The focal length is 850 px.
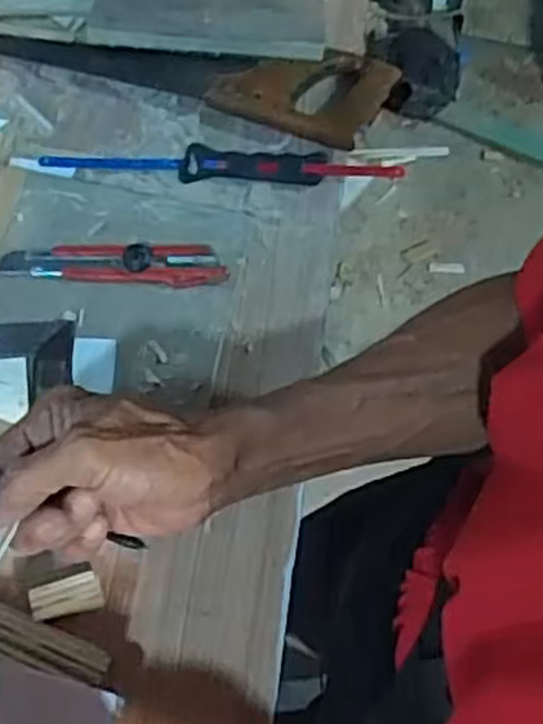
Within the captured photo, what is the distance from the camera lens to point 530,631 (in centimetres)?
31.0

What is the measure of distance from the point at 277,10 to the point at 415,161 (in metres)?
0.938

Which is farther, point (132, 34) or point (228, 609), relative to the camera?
point (132, 34)

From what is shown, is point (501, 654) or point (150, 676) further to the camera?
point (150, 676)

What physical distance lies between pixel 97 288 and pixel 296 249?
6.46 inches

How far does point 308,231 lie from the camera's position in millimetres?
699

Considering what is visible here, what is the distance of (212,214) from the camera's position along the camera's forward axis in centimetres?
68.4

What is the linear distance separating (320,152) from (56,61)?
25.1 cm

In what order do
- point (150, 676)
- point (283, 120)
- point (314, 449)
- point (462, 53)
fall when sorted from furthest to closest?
1. point (462, 53)
2. point (283, 120)
3. point (150, 676)
4. point (314, 449)

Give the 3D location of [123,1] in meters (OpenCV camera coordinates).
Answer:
(-0.135, -0.330, 0.744)

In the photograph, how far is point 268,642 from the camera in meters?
0.568

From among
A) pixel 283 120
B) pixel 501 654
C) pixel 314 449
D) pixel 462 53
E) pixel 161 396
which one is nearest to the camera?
pixel 501 654

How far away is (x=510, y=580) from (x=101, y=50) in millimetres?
587

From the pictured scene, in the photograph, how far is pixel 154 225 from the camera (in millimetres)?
665

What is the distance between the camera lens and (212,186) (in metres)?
0.698

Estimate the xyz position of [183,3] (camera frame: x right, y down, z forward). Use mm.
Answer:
(-80, -330, 751)

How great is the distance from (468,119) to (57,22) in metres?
1.150

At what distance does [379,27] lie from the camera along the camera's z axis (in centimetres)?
176.0

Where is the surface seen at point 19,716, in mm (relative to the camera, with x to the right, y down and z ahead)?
(-136, 190, 476)

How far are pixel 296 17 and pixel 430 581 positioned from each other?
21.08 inches

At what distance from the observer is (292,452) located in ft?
1.391

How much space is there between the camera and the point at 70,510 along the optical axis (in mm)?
404
